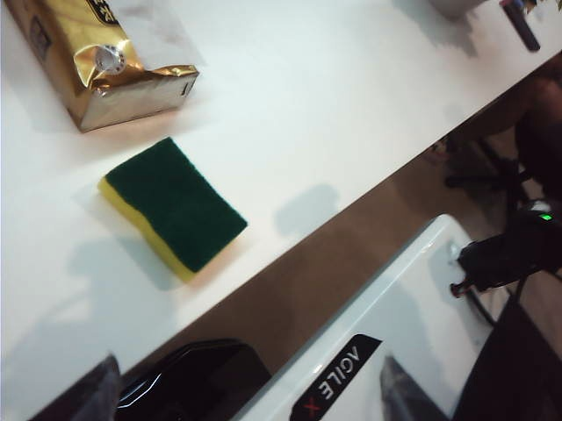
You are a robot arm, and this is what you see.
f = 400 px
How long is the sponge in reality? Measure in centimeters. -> approximately 10.1 cm
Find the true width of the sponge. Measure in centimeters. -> approximately 6.8 cm
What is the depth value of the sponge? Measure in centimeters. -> approximately 31.7 cm
